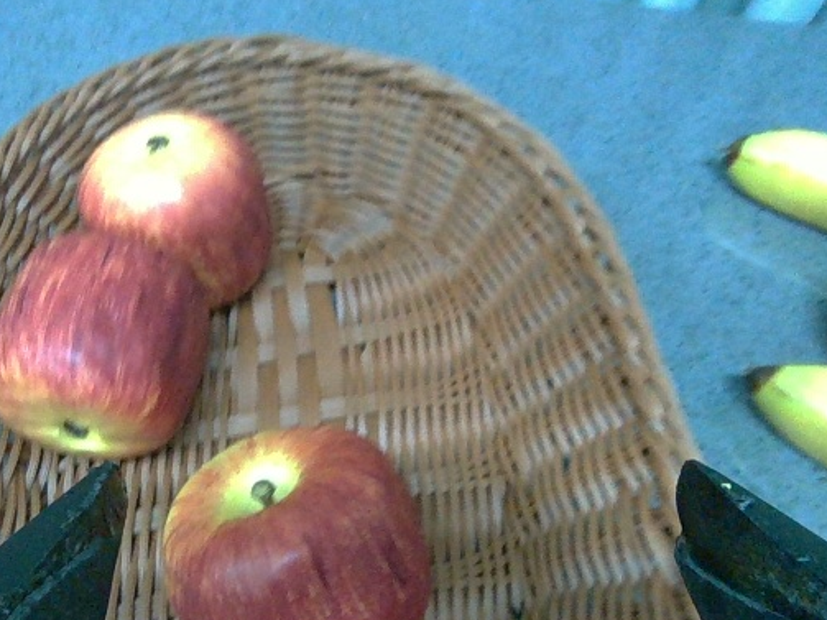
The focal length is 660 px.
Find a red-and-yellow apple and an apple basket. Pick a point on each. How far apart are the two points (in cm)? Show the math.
Red-and-yellow apple: pixel (173, 178), depth ≈ 21.7 cm
Apple basket: pixel (443, 310), depth ≈ 27.3 cm
Gap across the image ≈ 10.7 cm
Depth gap = 27.3 - 21.7 = 5.6 cm
Total distance = sqrt(gap across the image^2 + depth gap^2) = sqrt(10.7^2 + 5.6^2) = 12.1 cm
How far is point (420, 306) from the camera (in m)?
0.27
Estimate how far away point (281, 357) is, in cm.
25.9
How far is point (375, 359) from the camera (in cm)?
26.1
